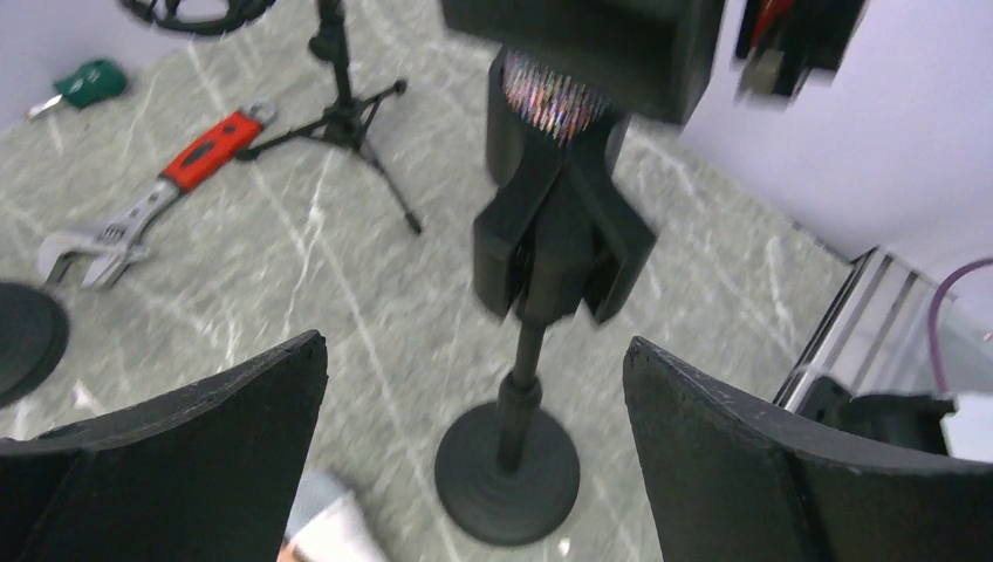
[request] L/R offset to the small tripod near (346, 122) from the tips? In millimeters, please. Reply in plain English.
[reply] Roughly 133 mm left.
[request] Looking down the gripper's axis, how far ahead of the tips is the small tripod near (346, 122)? In millimeters, please. Reply in plain English.
[reply] About 322 mm, forward only.
